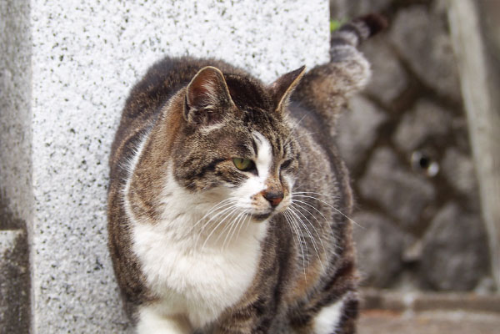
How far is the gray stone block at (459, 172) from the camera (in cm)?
469.5
